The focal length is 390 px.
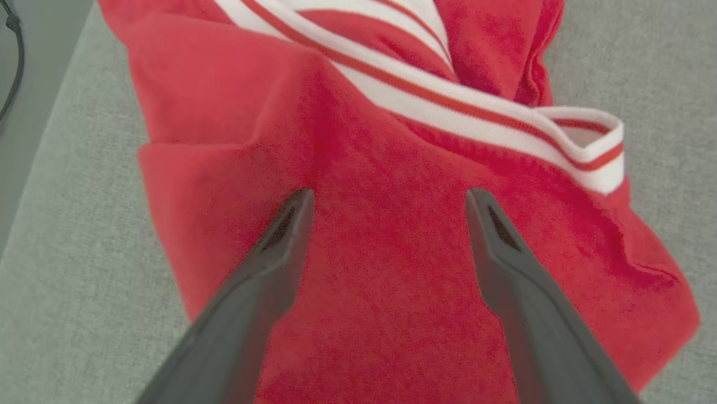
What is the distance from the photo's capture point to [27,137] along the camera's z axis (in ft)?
1.99

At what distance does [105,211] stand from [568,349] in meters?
0.17

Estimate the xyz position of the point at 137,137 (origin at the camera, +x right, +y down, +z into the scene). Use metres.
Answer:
(-0.092, -0.027, 0.162)

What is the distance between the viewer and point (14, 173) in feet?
1.99

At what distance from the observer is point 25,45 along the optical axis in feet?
2.00

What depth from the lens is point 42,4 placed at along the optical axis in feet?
2.00

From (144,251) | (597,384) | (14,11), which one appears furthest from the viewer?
(14,11)

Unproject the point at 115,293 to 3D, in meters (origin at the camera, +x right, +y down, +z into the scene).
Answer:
(-0.096, 0.036, 0.161)

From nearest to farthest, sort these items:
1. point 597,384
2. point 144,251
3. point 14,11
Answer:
point 597,384
point 144,251
point 14,11

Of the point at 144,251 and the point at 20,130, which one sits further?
the point at 20,130

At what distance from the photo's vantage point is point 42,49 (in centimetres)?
60.6

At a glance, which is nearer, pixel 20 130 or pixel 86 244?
pixel 86 244

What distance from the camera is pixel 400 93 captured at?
13.0 centimetres

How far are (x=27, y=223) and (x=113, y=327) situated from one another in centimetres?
6.1

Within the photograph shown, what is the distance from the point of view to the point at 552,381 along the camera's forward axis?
0.06 metres

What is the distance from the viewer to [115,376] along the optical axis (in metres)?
0.16

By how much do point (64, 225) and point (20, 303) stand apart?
0.124ft

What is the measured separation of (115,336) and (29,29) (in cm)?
71.1

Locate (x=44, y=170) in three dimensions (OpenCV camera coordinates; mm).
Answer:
(-136, -14, 171)

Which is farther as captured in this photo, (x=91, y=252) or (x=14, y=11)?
(x=14, y=11)

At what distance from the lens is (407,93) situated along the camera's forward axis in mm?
130

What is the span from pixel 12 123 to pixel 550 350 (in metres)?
0.81

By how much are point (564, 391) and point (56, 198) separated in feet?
0.64
